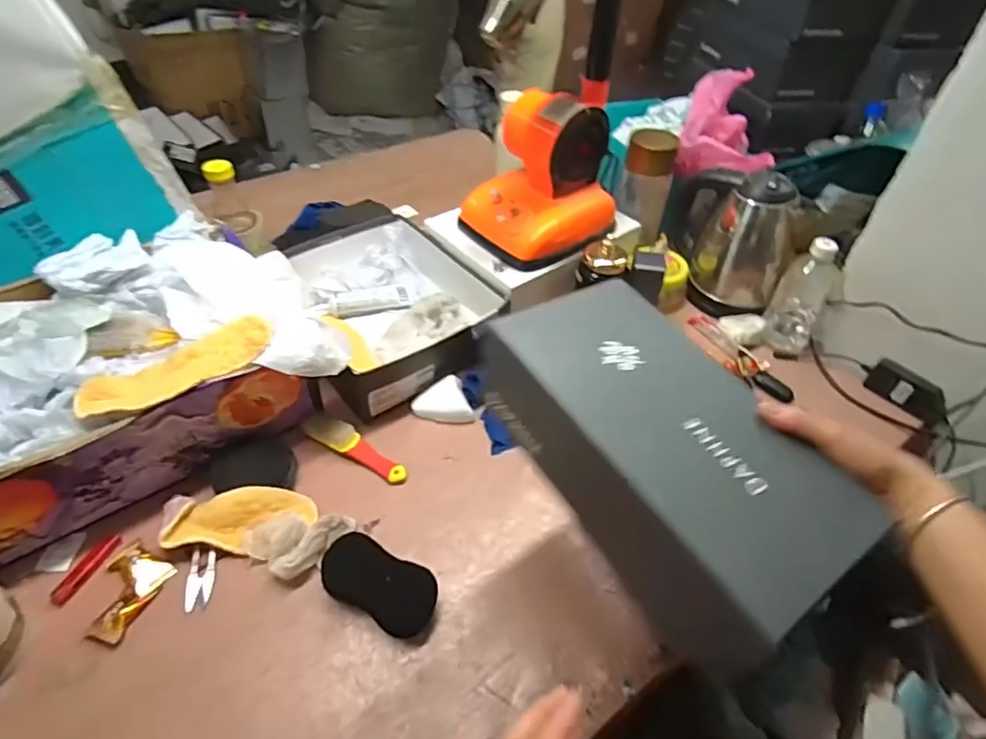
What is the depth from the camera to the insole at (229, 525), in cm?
64.6
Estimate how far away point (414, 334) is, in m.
0.846
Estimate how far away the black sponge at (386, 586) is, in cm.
60.0
